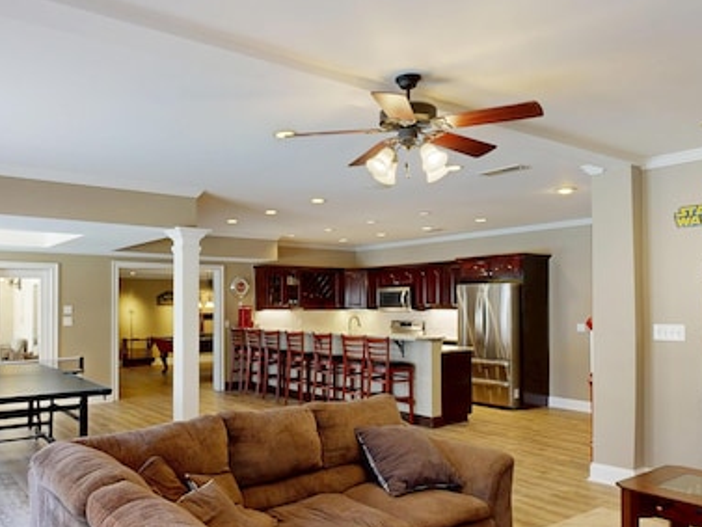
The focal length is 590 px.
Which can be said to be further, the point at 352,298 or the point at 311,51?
the point at 352,298

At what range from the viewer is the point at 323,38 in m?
2.54

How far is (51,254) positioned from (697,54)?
7.24 m

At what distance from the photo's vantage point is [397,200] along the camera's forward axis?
636cm

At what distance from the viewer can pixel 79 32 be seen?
2.21 meters

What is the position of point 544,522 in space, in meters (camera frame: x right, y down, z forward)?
(1.20, 1.65, 3.84)

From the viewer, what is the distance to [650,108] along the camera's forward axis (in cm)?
369

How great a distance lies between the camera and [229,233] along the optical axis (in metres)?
8.70

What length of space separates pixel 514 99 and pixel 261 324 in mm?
7567

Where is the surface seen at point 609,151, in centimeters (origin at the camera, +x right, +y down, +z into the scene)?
(181, -78, 459)

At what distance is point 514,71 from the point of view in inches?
118

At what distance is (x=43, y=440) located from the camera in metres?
5.35

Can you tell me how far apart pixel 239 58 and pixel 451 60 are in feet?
3.19

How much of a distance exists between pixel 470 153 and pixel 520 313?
5.52 meters

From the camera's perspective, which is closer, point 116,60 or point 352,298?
point 116,60

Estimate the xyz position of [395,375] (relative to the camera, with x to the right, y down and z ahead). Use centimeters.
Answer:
(49, 133, 702)

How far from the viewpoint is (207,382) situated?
34.1ft

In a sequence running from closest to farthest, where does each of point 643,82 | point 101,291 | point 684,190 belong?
1. point 643,82
2. point 684,190
3. point 101,291

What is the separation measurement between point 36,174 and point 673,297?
4.98 meters

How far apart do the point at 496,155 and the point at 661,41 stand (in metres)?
1.89

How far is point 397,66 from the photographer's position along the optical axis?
113 inches

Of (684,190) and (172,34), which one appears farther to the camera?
(684,190)

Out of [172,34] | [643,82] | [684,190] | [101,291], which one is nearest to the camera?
[172,34]
